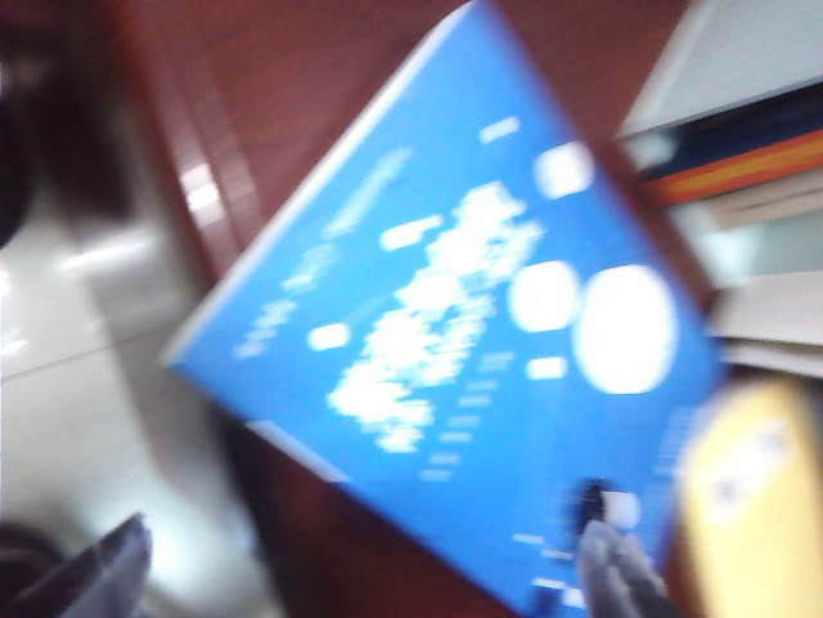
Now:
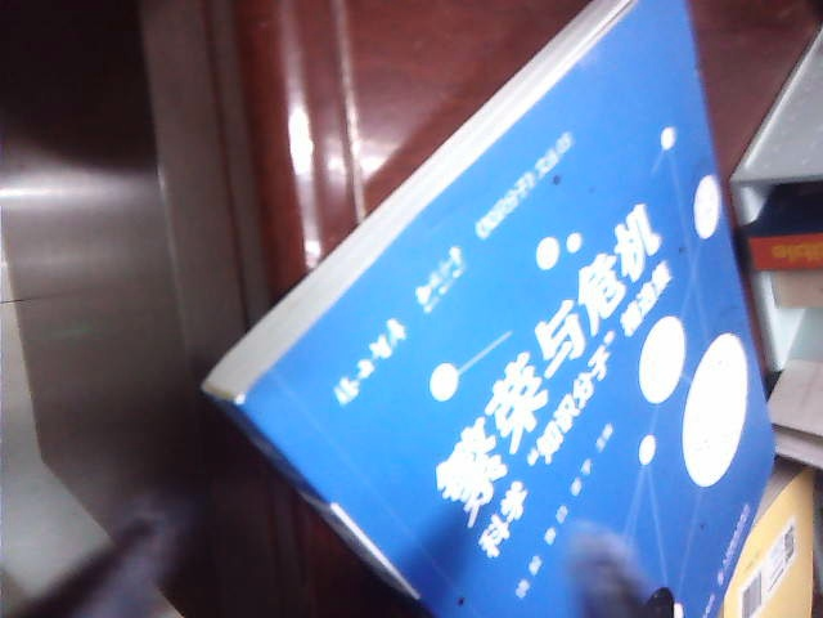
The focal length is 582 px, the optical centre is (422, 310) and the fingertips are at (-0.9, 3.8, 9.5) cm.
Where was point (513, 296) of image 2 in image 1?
[375, 272]
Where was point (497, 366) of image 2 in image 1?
[369, 322]
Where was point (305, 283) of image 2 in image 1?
[218, 289]
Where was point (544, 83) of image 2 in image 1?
[372, 119]
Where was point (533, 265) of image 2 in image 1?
[388, 248]
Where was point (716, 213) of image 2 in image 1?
[587, 170]
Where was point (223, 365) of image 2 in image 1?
[167, 344]
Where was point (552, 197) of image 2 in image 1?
[396, 197]
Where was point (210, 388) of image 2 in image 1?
[159, 360]
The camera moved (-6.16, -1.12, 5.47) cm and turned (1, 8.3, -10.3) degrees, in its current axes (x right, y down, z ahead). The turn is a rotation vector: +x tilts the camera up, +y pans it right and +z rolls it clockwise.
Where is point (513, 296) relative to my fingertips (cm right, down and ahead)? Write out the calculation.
In image 1: (375, 272)
Lens distortion: small
Corrected for the turn = (375, 272) rotated by (-1, -8.3, 10.3) degrees = (296, 266)
Disparity in x = 296 - 513 = -217 px
Pixels from centre = 296 - 422 = -126 px
Depth = (focal length * move right - pixels from centre * move ahead) / disparity = (582 * (-6.16) - (-126) * 5.47) / (-217) = (-3585.12 - (-689.22)) / (-217) = -2895.9 / (-217) = 13.3 cm
Right of the camera = (x - centre x) * depth / focal length = (513 - 422) * 13.3 / 582 = 2.1 cm
Down from the camera = (y - centre y) * depth / focal length = (296 - 310) * 13.3 / 582 = -0.3 cm
From the fingertips = (right, down, depth) - fingertips = (2.1, -0.3, 13.3) - (-0.9, 3.8, 9.5) = (3.0, -4.1, 3.8) cm
Between the fingers? no
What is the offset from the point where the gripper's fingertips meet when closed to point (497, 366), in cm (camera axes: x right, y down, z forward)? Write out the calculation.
In image 1: (369, 322)
Lens distortion: small
Corrected for the turn = (369, 322) rotated by (-1, -8.3, 10.3) degrees = (280, 315)
Disparity in x = 280 - 497 = -217 px
Pixels from centre = 280 - 422 = -142 px
Depth = (focal length * move right - pixels from centre * move ahead) / disparity = (582 * (-6.16) - (-142) * 5.47) / (-217) = (-3585.12 - (-776.74)) / (-217) = -2808.38 / (-217) = 12.9 cm
Right of the camera = (x - centre x) * depth / focal length = (497 - 422) * 12.9 / 582 = 1.7 cm
Down from the camera = (y - centre y) * depth / focal length = (366 - 310) * 12.9 / 582 = 1.2 cm
From the fingertips = (right, down, depth) - fingertips = (1.7, 1.2, 12.9) - (-0.9, 3.8, 9.5) = (2.6, -2.6, 3.4) cm
Between the fingers? no
